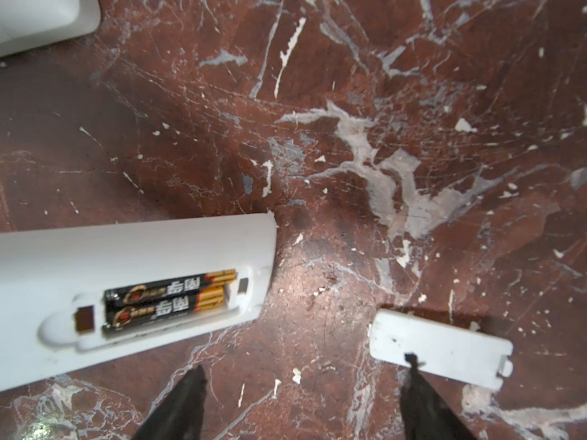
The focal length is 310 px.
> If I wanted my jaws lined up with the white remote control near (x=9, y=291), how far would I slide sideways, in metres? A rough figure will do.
left: 0.08
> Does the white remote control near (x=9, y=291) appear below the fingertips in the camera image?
no
